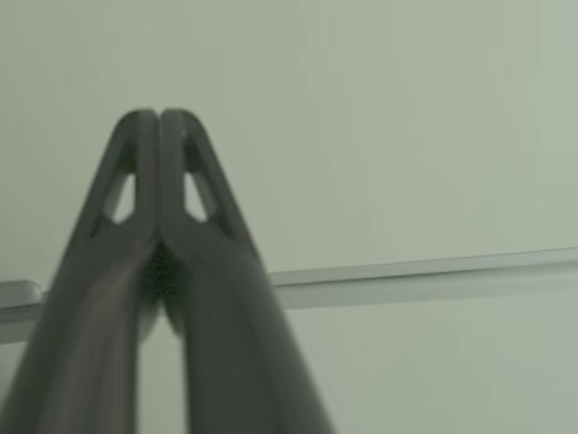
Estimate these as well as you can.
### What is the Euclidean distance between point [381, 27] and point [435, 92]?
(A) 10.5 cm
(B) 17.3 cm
(A)

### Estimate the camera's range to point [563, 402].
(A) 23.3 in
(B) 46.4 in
(B)

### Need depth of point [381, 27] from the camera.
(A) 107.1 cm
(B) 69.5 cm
(B)

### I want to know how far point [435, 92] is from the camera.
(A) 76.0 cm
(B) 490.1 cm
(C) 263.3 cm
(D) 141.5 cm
(A)

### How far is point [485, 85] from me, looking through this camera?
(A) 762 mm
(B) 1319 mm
(A)

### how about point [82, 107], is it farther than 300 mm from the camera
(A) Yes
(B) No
(A)

